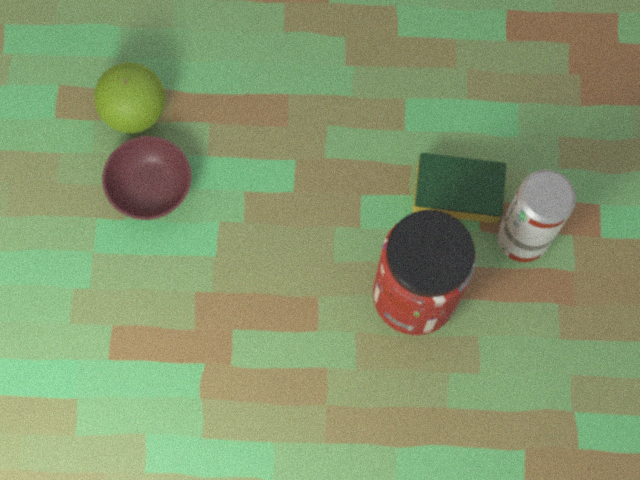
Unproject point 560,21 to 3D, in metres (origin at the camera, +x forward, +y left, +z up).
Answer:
(1.322, -0.261, 0.237)

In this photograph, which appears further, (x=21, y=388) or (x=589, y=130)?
(x=589, y=130)

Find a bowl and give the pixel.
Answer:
(146,178)

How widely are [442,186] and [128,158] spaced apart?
323 millimetres

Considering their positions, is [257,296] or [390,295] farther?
[257,296]

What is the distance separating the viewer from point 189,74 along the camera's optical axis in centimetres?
129.4

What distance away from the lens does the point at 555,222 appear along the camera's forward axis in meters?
1.114

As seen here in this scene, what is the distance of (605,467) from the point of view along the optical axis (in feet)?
3.864

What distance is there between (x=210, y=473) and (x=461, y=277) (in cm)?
31.4

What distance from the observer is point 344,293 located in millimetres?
1225

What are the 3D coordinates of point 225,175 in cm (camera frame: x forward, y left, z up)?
(126.0, 9.8, 6.7)

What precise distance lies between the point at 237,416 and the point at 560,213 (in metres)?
0.366

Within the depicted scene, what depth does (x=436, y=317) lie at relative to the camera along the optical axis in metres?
1.145

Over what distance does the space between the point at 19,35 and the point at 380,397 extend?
545mm

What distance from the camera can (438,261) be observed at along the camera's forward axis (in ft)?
3.532

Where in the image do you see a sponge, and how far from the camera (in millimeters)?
(460,187), 1232 millimeters

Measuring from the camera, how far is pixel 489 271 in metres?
1.235

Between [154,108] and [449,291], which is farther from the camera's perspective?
[154,108]

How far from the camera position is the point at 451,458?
1177 mm
